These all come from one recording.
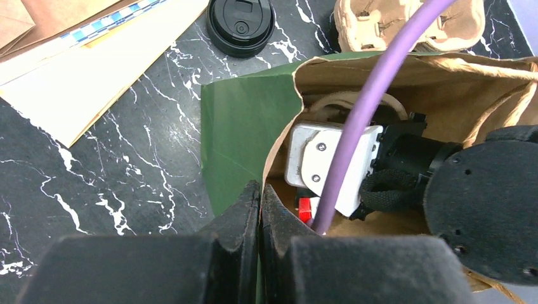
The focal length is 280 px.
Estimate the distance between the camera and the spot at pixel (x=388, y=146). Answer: Approximately 20.1 centimeters.
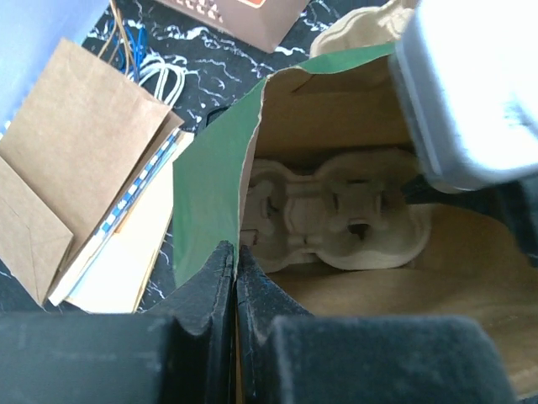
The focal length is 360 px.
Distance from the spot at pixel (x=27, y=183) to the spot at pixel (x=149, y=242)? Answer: Approximately 21.2 centimeters.
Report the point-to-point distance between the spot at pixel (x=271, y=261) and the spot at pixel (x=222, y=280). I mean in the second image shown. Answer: Approximately 22.6 centimeters.
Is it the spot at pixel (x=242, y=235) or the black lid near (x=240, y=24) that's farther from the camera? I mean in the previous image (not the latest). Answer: The black lid near (x=240, y=24).
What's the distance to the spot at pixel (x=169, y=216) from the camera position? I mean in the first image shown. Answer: Approximately 36.2 centimeters.
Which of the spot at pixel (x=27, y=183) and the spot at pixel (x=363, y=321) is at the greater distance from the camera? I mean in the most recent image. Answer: The spot at pixel (x=27, y=183).
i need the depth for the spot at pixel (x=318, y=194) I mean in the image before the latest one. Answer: Approximately 17.0 centimeters.
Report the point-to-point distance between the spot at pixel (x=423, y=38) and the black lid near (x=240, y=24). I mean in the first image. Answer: Approximately 24.7 centimeters.
